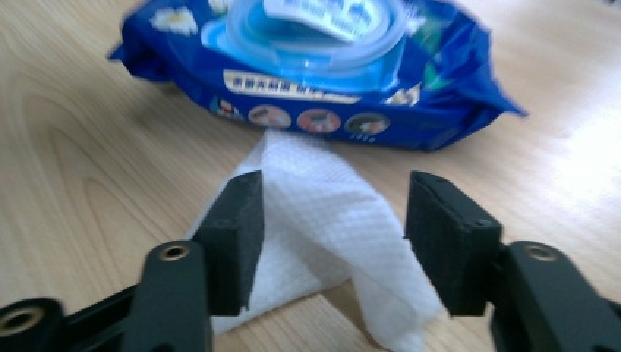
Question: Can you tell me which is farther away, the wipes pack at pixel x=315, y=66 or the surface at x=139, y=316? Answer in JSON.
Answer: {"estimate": "wipes pack at pixel x=315, y=66"}

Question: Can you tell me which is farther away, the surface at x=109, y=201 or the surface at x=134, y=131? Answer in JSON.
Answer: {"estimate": "surface at x=134, y=131"}

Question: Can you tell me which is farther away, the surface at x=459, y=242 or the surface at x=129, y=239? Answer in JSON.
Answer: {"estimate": "surface at x=129, y=239"}

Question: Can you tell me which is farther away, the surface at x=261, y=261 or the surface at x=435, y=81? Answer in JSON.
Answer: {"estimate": "surface at x=435, y=81"}

